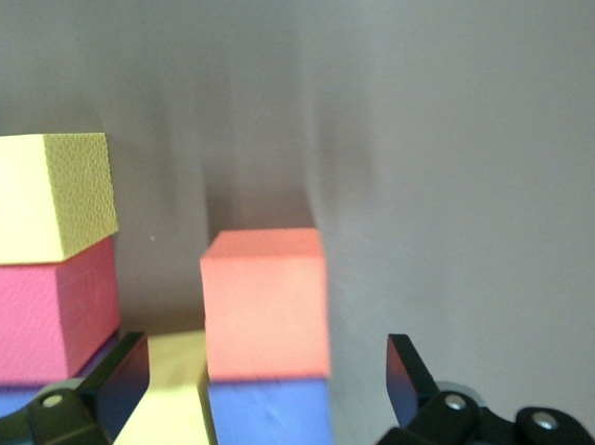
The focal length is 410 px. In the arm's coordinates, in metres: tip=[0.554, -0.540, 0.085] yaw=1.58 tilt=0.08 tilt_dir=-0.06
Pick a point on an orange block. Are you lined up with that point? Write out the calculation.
Orange block: at (262, 275)
Going straight down, the gripper lands at: (270, 330)
Error right in the image ≈ -0.003 m
Error up in the image ≈ 0.027 m
Image right, in the arm's axes = (cos(yaw), sin(yaw)) = (cos(1.58), sin(1.58)) = (-0.009, 1.000)
Image up, in the arm's axes = (-sin(yaw), cos(yaw)) = (-1.000, -0.009)
Move = error right · image right + error up · image up = -0.003 · (-0.009, 1.000) + 0.027 · (-1.000, -0.009) = (-0.027, -0.003) m
Goal = tip + move = (0.554, -0.540) + (-0.027, -0.003) = (0.527, -0.543) m
Distance to move = √((-0.027)² + (-0.003)²) = 0.027 m
Lined up (within 0.02 m)? 0.027 ≥ 0.02, so no
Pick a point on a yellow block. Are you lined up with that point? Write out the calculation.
Yellow block: at (32, 193)
Going straight down, the gripper lands at: (270, 330)
Error right in the image ≈ -0.108 m
Error up in the image ≈ 0.065 m
Image right, in the arm's axes = (cos(yaw), sin(yaw)) = (cos(1.58), sin(1.58)) = (-0.009, 1.000)
Image up, in the arm's axes = (-sin(yaw), cos(yaw)) = (-1.000, -0.009)
Move = error right · image right + error up · image up = -0.108 · (-0.009, 1.000) + 0.065 · (-1.000, -0.009) = (-0.064, -0.109) m
Goal = tip + move = (0.554, -0.540) + (-0.064, -0.109) = (0.490, -0.649) m
Distance to move = √((-0.064)² + (-0.109)²) = 0.126 m
Lined up (within 0.02 m)? 0.126 ≥ 0.02, so no
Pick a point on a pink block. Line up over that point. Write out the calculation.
Pink block: at (30, 322)
Going straight down, the gripper lands at: (270, 330)
Error right in the image ≈ -0.117 m
Error up in the image ≈ 0.001 m
Image right, in the arm's axes = (cos(yaw), sin(yaw)) = (cos(1.58), sin(1.58)) = (-0.009, 1.000)
Image up, in the arm's axes = (-sin(yaw), cos(yaw)) = (-1.000, -0.009)
Move = error right · image right + error up · image up = -0.117 · (-0.009, 1.000) + 0.001 · (-1.000, -0.009) = (0.000, -0.117) m
Goal = tip + move = (0.554, -0.540) + (0.000, -0.117) = (0.554, -0.657) m
Distance to move = √(0.000² + (-0.117)²) = 0.117 m
Lined up to begin with (within 0.02 m)? 0.117 ≥ 0.02, so no
